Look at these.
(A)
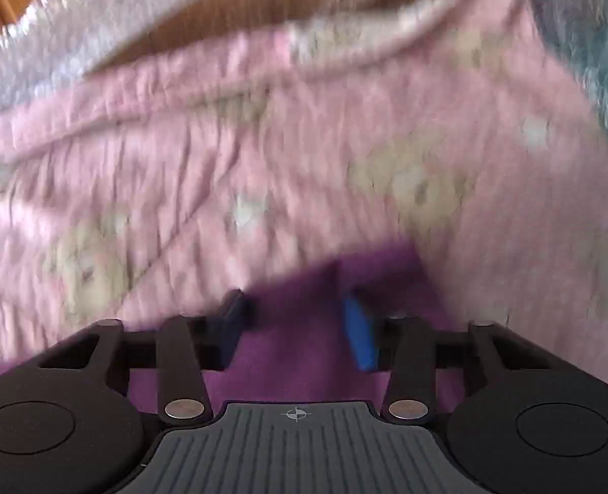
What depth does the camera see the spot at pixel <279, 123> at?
20.5 centimetres
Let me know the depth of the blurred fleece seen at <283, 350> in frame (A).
14.4 centimetres
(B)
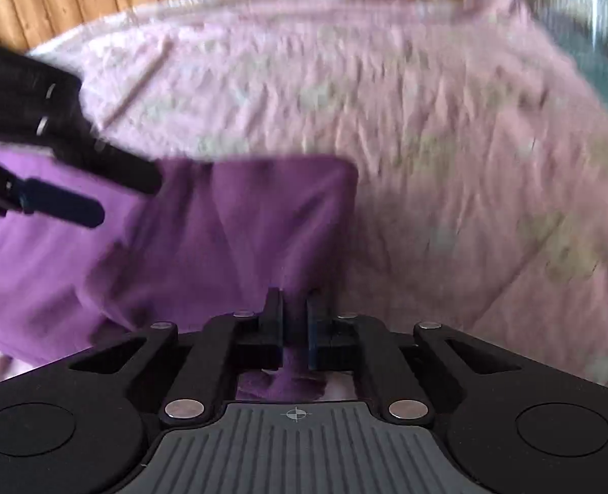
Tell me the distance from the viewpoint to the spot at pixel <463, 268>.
20.0 centimetres
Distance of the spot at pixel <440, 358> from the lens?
7.4 centimetres
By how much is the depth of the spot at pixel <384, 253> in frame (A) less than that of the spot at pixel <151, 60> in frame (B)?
28.4 centimetres
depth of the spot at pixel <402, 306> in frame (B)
19.4 centimetres
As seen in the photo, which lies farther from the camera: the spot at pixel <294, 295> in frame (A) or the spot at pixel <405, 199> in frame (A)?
the spot at pixel <405, 199> in frame (A)
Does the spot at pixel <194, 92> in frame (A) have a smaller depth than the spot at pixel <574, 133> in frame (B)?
yes
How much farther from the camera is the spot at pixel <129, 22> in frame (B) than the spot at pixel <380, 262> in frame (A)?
40.8 centimetres
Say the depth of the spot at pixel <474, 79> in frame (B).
34.1 centimetres
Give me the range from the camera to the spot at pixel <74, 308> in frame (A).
16.3 centimetres
